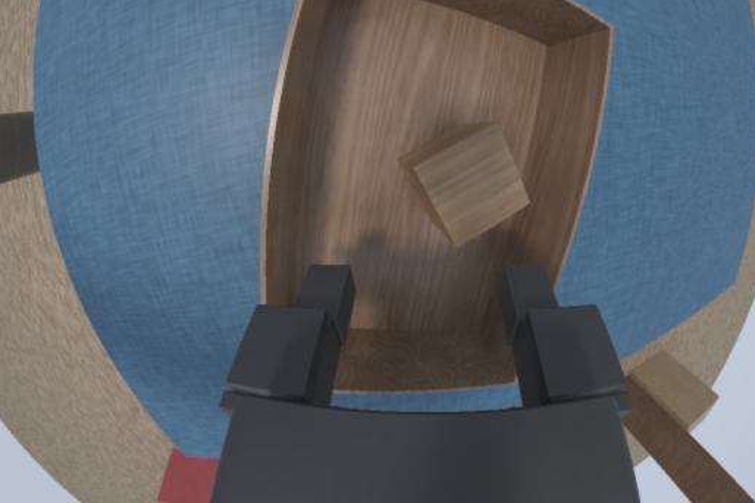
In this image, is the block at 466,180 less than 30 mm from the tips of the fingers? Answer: no
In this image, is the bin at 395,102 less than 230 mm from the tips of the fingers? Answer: yes
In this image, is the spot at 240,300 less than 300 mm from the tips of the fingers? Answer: yes
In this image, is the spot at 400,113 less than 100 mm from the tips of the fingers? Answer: yes
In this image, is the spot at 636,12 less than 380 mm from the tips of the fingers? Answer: yes
